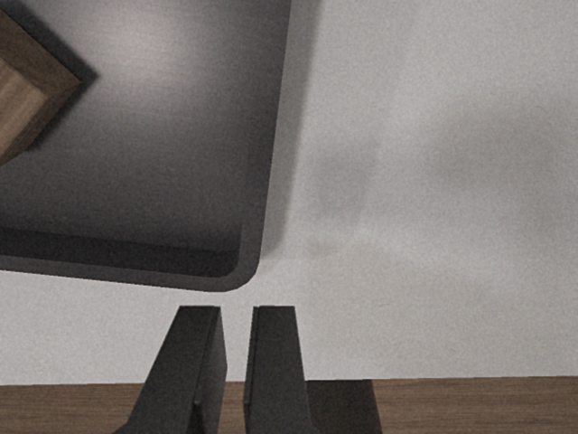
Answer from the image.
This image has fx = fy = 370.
The depth of the tray at column 149, row 143 is 124 mm.
As the crow flies, the spot at pixel column 83, row 375 to the tray at column 149, row 143 is 141 mm.
The picture puts the spot at pixel column 428, row 200 at a depth of 139 mm.
Of the spot at pixel column 48, row 10 and the spot at pixel column 349, row 188, the camera is farther from the spot at pixel column 349, row 188.
The spot at pixel column 266, row 28 lies at roughly 92 mm from the camera.
The spot at pixel column 83, row 375 sits 194 mm from the camera.
